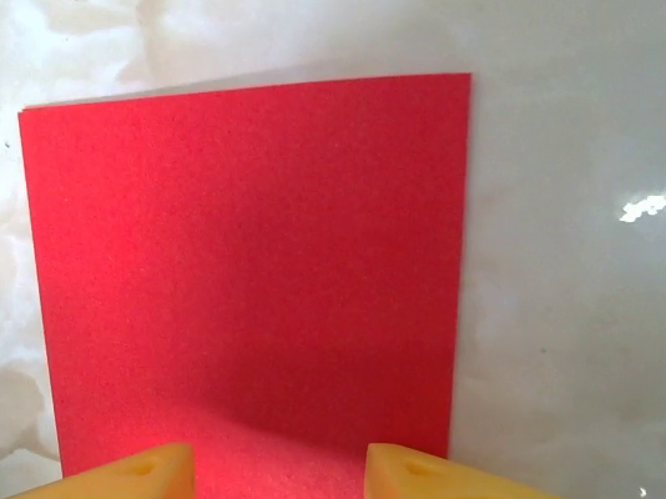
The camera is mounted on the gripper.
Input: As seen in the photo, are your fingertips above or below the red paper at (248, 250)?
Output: In the photo, the fingertips are below the red paper at (248, 250).
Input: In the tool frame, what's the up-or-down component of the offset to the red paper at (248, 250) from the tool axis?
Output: 3.7 cm up relative to the gripper axis.
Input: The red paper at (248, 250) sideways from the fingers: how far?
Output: My estimate is 0.6 cm to the left.
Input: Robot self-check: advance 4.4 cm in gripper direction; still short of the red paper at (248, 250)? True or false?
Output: False
